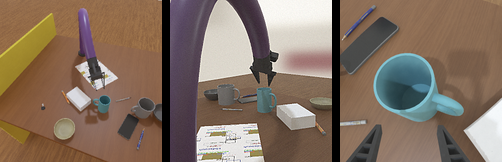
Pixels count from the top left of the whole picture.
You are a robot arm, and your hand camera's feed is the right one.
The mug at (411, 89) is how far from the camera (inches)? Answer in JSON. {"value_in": 10}
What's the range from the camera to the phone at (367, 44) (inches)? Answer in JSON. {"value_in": 12}
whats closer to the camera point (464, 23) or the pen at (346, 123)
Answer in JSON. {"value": "pen at (346, 123)"}
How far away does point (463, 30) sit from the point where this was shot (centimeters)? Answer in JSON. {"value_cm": 28}
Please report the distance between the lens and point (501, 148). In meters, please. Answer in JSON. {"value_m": 0.16}
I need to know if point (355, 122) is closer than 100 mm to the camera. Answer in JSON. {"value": false}
